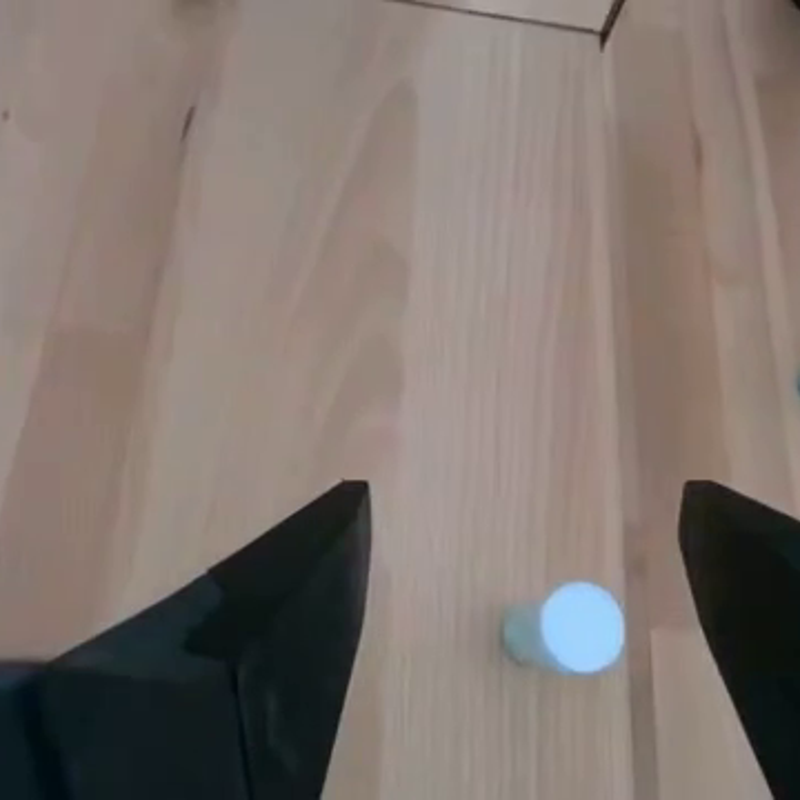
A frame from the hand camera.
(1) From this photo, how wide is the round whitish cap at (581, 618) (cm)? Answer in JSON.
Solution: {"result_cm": 2.5}
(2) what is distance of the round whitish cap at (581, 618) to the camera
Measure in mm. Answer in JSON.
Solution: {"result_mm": 214}
